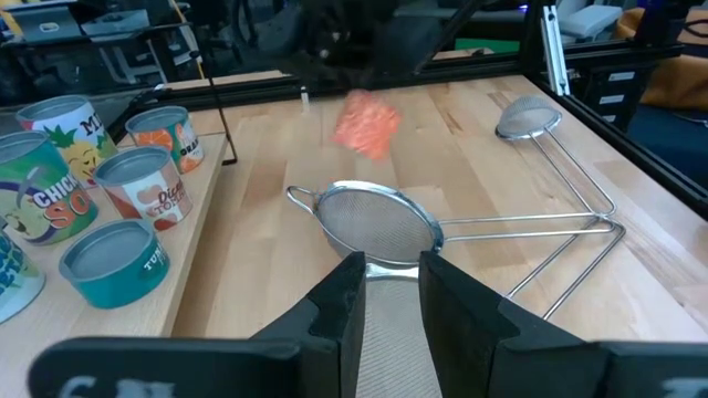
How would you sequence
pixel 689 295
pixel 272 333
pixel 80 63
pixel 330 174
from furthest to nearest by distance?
pixel 80 63 > pixel 330 174 > pixel 689 295 > pixel 272 333

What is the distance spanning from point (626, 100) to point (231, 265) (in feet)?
2.554

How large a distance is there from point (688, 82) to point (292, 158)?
3.885 ft

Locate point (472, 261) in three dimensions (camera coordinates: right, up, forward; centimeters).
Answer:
(10.7, -5.4, 33.0)

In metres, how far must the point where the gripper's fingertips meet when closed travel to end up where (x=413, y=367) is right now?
0.179

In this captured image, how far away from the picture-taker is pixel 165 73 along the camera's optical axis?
2.143 metres

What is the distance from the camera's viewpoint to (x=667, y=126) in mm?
1008

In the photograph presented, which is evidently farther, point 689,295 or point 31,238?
point 31,238

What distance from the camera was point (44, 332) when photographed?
252 millimetres

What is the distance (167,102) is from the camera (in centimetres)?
67.1

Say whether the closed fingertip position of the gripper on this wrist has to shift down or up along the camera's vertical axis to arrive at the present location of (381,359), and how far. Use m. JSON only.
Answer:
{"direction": "down", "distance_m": 0.096}

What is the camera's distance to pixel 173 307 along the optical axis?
0.874 feet

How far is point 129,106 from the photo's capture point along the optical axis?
2.149 feet

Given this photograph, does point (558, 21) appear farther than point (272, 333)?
Yes

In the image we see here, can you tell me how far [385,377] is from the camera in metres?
0.252

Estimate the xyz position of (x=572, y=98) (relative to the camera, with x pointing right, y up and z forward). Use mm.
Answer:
(342, 166, 565)

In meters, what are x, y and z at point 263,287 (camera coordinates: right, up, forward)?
(-0.086, -0.078, 0.327)

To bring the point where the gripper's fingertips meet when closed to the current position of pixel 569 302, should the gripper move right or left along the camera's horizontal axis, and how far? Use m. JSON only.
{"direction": "right", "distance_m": 0.161}

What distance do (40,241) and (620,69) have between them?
89.0 cm

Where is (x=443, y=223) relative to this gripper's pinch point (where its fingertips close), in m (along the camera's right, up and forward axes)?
(0.079, -0.003, 0.262)

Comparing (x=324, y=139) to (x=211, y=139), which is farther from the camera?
(x=324, y=139)

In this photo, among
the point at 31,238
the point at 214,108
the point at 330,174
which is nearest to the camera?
the point at 31,238

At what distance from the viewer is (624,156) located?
1.499 feet

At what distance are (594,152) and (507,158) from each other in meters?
0.112

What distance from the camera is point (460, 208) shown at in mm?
388

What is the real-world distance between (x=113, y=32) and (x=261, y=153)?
5.185 feet

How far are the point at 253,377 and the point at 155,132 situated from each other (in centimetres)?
40.0
